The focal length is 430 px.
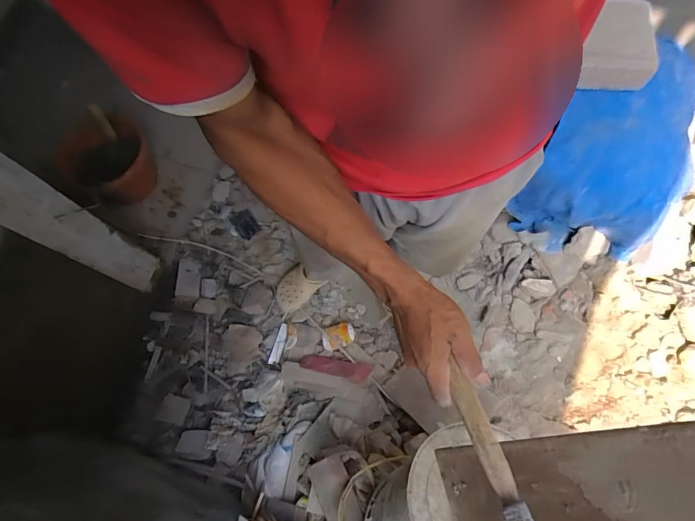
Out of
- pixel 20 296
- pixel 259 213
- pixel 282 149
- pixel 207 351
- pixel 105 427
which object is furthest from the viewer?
pixel 259 213

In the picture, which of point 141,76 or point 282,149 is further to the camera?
point 282,149

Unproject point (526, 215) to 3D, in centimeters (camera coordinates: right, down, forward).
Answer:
(53.5, -13.6, 127.4)

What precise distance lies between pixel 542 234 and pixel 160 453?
1332 mm

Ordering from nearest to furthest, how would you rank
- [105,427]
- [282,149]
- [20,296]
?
[282,149] < [20,296] < [105,427]

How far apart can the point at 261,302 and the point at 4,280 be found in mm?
720

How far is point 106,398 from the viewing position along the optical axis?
1345mm

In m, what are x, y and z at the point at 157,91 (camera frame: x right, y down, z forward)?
(-0.141, -0.126, 0.316)

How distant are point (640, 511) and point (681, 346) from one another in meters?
1.317

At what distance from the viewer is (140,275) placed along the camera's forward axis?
142.5 cm

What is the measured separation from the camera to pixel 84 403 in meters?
1.267

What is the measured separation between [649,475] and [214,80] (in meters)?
0.474

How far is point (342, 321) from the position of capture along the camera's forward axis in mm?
1403

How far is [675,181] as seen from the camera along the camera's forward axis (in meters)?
1.100

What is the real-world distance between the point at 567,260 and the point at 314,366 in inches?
34.03

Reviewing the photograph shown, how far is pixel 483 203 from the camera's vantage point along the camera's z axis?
2.043 ft

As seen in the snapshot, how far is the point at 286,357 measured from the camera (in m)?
1.405

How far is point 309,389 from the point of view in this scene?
4.378 ft

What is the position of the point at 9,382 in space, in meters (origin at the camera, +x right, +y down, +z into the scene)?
(-0.811, 0.293, 1.023)

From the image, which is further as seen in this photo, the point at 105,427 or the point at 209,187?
the point at 209,187

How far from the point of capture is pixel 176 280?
1551 mm

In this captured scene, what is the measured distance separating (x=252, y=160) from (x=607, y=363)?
4.540 feet

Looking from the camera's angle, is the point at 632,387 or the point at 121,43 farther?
the point at 632,387
